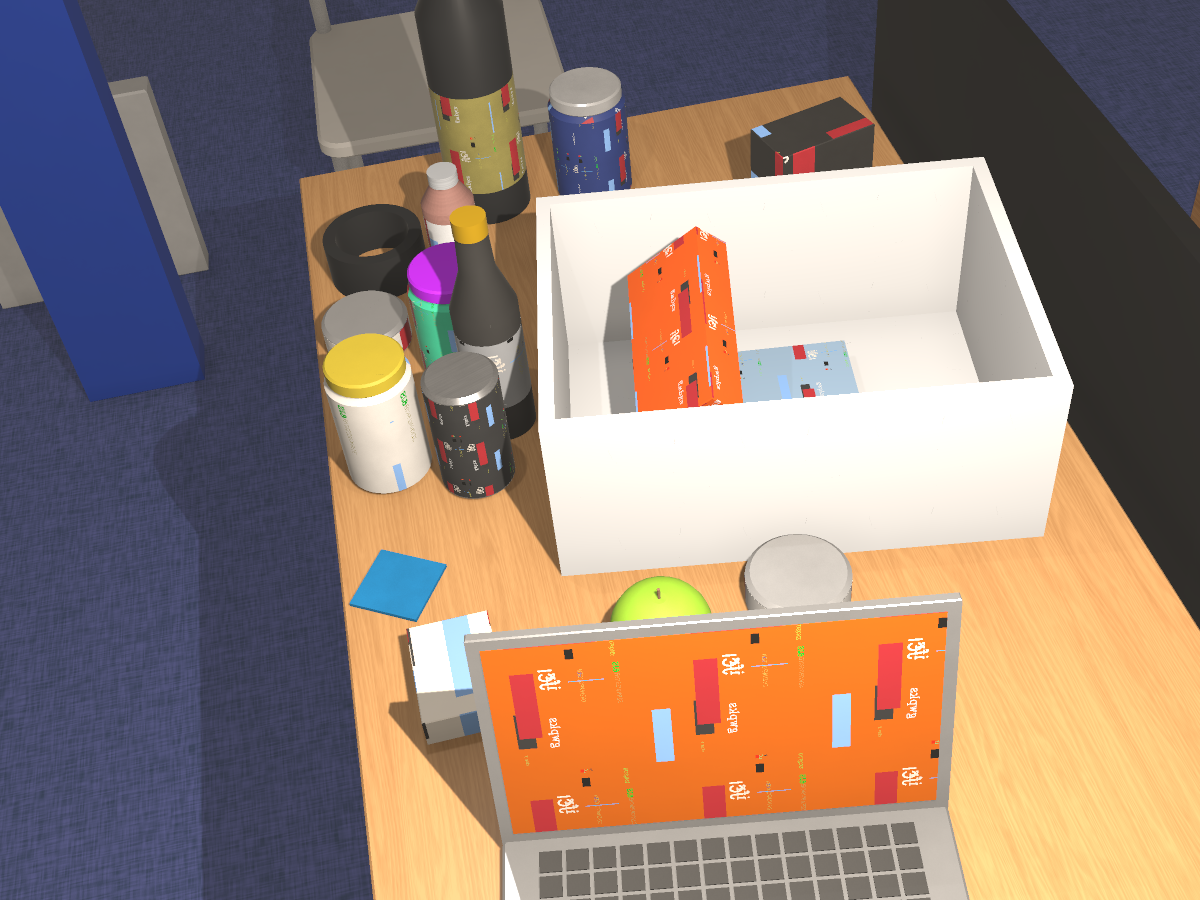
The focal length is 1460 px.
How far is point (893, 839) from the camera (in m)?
1.010
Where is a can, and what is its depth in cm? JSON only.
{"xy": [367, 318], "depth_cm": 142.1}
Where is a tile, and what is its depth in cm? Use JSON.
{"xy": [398, 585], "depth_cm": 122.0}
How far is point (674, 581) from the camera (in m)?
1.115
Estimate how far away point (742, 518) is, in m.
1.174
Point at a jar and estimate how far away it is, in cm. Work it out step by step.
Position in the image: (589, 132)
Edges: (551, 133), (627, 126)
Apparent size = √((627 − 551)² + (133 − 126)²) = 76 px
Real size ≈ 8.0 cm
Distance = focal length × real size ÷ apparent size = 1460 × 8.0 ÷ 76 = 153.7 cm
